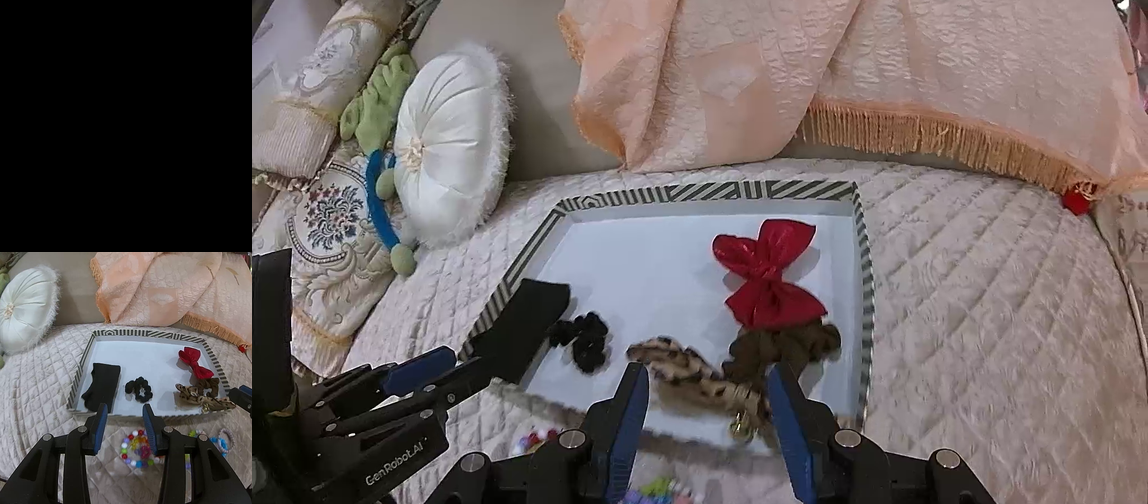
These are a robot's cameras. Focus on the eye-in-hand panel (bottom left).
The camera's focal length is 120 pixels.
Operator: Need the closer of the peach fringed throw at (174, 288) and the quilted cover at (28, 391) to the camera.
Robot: Going with the quilted cover.
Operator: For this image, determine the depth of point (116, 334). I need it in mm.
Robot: The depth is 308 millimeters.
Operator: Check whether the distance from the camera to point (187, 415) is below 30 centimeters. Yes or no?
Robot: Yes
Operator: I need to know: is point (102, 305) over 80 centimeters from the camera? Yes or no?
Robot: No
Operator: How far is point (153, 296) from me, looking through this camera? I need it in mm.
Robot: Maybe 313 millimeters.
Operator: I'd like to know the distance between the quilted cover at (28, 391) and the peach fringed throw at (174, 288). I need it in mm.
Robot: I'd say 510 millimeters.
